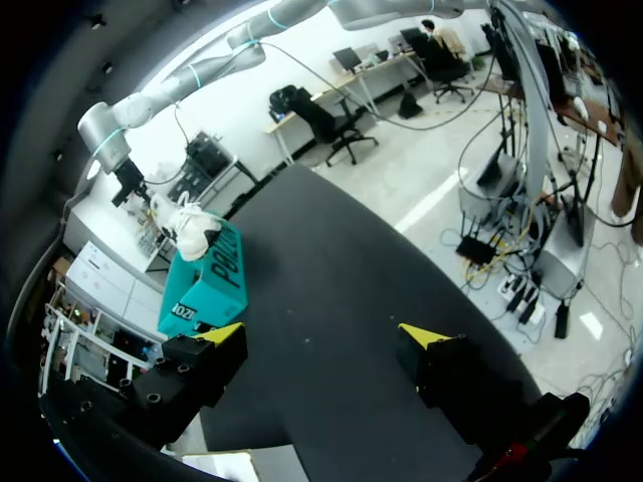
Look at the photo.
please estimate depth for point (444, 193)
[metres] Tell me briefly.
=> That's 1.324 m.
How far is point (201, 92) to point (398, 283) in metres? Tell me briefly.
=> Looks like 3.364 m.
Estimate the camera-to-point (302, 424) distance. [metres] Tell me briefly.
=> Estimated at 0.275 m.
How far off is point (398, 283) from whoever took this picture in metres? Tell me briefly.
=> I'd estimate 0.355 m.
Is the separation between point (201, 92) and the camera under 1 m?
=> No
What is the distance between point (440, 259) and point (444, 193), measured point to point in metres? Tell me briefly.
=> The distance is about 0.621 m.
